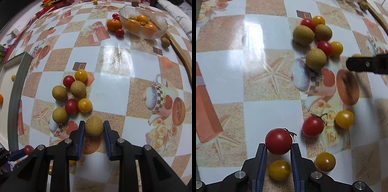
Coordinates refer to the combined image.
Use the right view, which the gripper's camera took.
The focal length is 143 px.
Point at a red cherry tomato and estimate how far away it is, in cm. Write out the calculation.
Location: (278, 141)
Opposite edges: (266, 134), (291, 147)
Size in pixels = sqrt((291 - 266)^2 + (147 - 134)^2) = 28 px
Real size ≈ 2.2 cm
Distance from the camera = focal length * real size / size in pixels = 143 * 2.2 / 28 = 11.2 cm
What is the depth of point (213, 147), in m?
0.130
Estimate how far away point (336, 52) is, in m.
0.170
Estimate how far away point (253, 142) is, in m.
0.139
